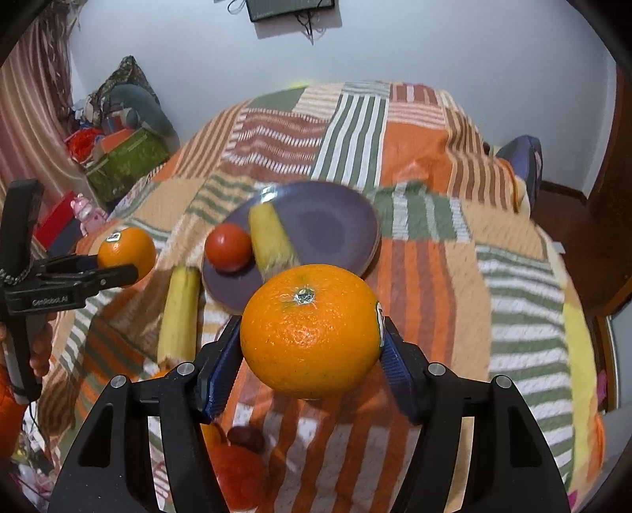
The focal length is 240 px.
Tell me how far into the scene the green box at pixel column 126, row 164 sits, measured from the camera.
The estimated depth of the green box at pixel column 126, row 164 from the camera is 104.1 cm.
Measure the green box at pixel column 126, row 164 to the tomato at pixel column 228, row 248, straight line.
The real-world distance between the green box at pixel column 126, row 164 and the tomato at pixel column 228, row 248 is approximately 138.6 cm.
Estimate depth: the purple plate at pixel column 336, row 225.
The purple plate at pixel column 336, row 225 has a depth from the camera of 25.3 cm.
